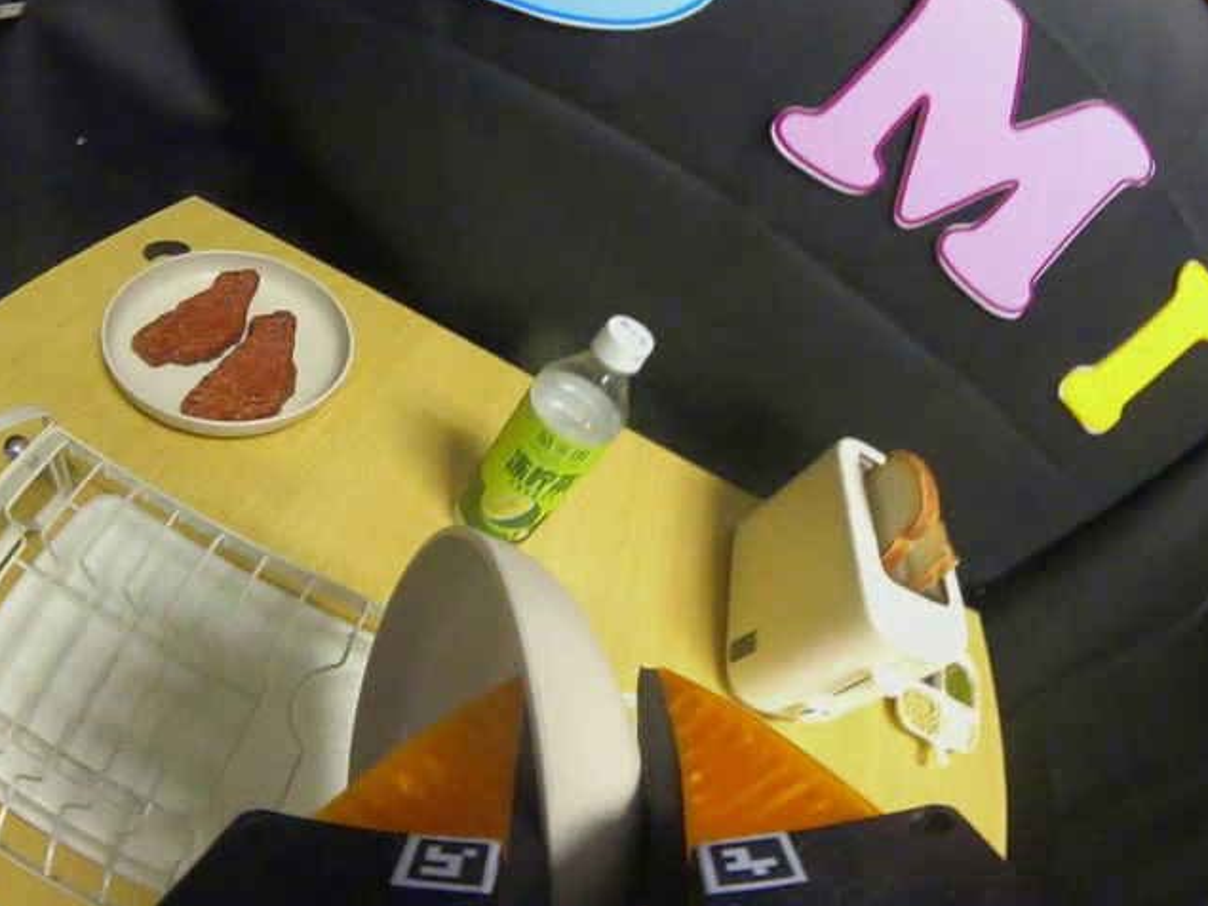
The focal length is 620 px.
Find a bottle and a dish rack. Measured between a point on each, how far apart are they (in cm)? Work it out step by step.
Bottle: pixel (556, 438), depth ≈ 34.8 cm
Dish rack: pixel (105, 670), depth ≈ 22.7 cm
Offset across the image ≈ 28.0 cm
Depth offset = 34.8 - 22.7 = 12.1 cm
Straight-line distance = √(offset across the image² + depth offset²) = √(28.0² + 12.1²) = 30.5 cm
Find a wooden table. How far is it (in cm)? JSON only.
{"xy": [362, 452], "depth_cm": 43.3}
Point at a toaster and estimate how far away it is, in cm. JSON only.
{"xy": [826, 598], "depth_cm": 38.8}
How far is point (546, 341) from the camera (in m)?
0.65
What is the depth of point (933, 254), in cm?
53.4
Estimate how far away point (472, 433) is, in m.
0.50
